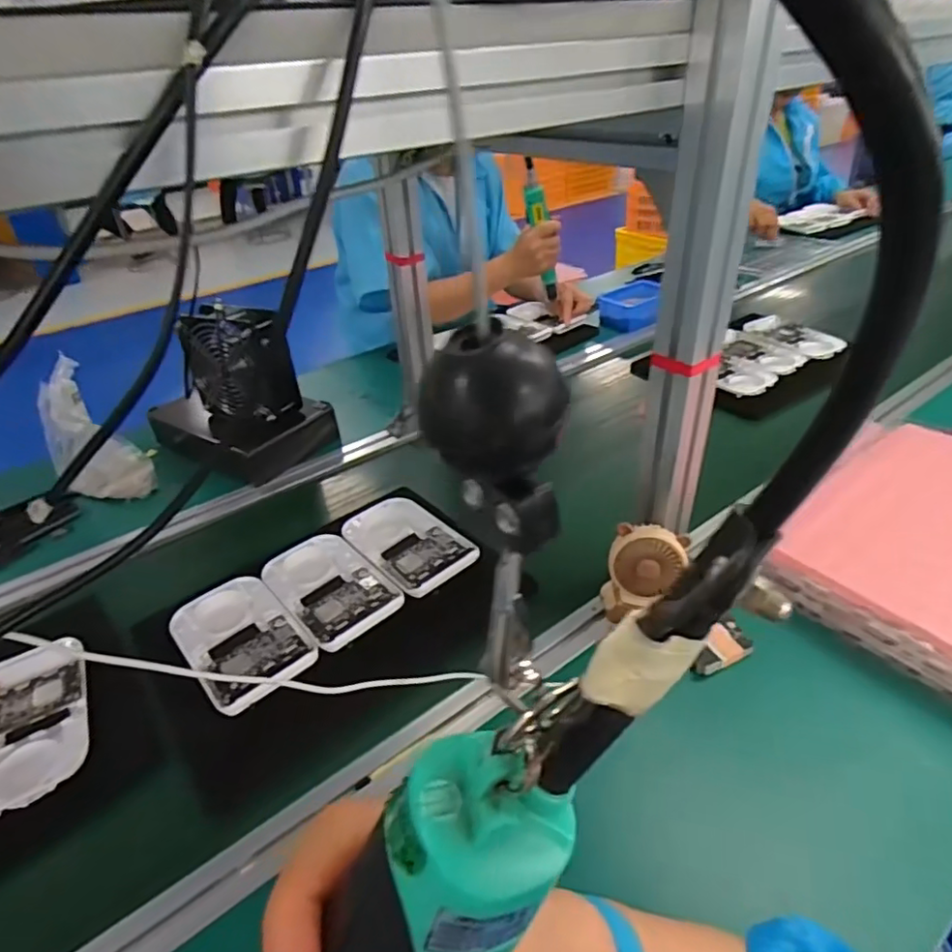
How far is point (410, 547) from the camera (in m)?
0.687
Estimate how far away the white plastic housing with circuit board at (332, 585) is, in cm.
63.6
